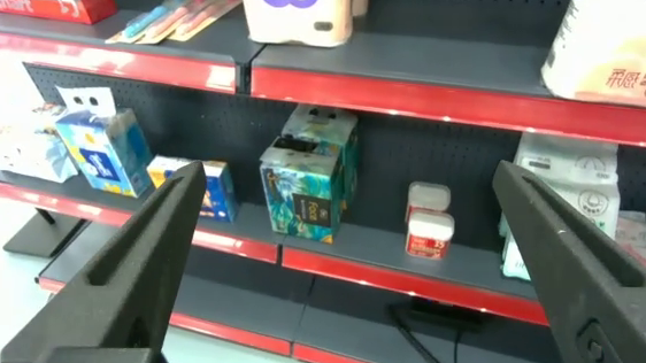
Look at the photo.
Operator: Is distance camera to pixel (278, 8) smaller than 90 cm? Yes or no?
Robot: yes
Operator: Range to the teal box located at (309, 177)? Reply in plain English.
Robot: Close to 65.2 cm.
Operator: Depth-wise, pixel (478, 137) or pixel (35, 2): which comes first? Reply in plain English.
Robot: Pixel (35, 2), by the look of it.
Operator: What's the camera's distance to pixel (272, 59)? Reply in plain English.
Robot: Roughly 51.2 cm from the viewpoint.
